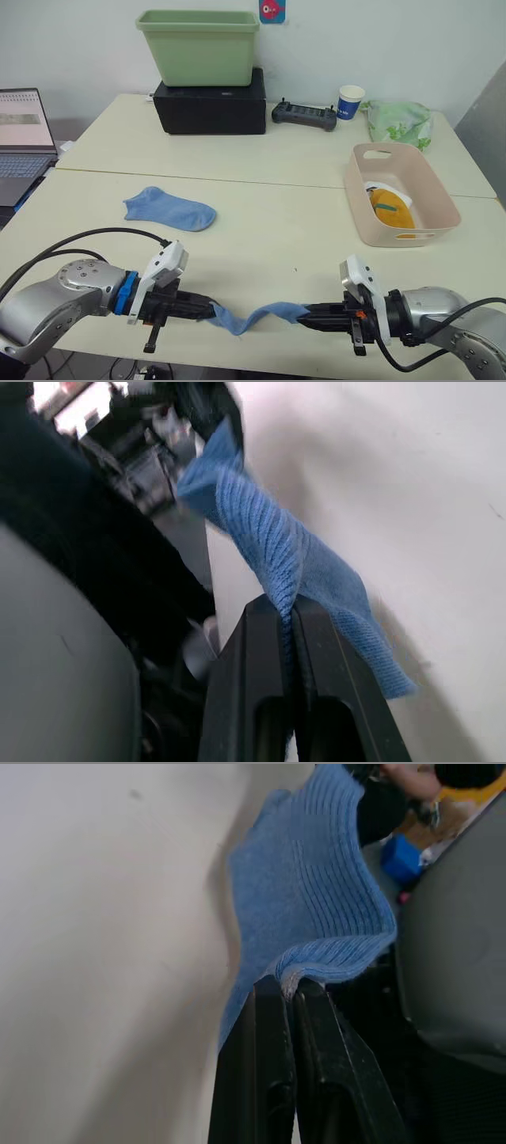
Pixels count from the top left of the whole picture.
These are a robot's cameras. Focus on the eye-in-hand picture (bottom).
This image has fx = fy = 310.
<question>Need depth of the spot at column 341, row 899 from the camera.
A) 11.7 cm B) 7.5 cm</question>
<answer>A</answer>
<question>Camera-to-blue sock near column 305, row 907 range?
A) 19.2 cm B) 9.1 cm C) 13.2 cm</question>
<answer>C</answer>
<question>How far from the camera would you say the spot at column 364, row 873 is?
A) 11.4 cm B) 21.8 cm</question>
<answer>A</answer>
